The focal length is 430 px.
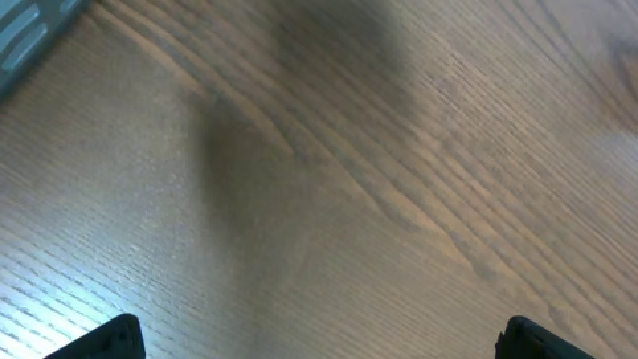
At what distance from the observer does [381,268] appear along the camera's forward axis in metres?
0.299

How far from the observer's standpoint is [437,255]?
1.030 ft

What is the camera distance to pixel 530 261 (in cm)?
34.1

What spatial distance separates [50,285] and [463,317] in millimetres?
272

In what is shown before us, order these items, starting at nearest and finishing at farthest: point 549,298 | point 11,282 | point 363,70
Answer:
1. point 11,282
2. point 363,70
3. point 549,298

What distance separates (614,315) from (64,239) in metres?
0.427

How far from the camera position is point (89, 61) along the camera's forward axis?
0.250 m

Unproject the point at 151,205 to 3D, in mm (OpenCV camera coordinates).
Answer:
(-99, 16, 254)

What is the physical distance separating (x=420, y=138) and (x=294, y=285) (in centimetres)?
14.0

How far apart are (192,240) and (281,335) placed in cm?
8.3

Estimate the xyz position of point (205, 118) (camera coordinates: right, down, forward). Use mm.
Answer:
(-71, -38, 269)

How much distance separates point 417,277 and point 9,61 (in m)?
0.269

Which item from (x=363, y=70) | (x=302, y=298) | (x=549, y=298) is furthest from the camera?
(x=549, y=298)

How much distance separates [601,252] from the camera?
1.203ft

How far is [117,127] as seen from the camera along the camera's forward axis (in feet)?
0.826

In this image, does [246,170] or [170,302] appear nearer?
[170,302]

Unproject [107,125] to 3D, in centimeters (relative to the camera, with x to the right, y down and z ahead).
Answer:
(-12.3, -3.2, 25.0)

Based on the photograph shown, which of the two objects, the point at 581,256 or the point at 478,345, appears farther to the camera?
the point at 581,256

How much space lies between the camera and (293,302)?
27.6 cm

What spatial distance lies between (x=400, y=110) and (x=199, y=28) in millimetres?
148

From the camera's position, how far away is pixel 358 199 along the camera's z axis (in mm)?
298

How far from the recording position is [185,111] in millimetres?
265

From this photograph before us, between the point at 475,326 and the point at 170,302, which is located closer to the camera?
the point at 170,302
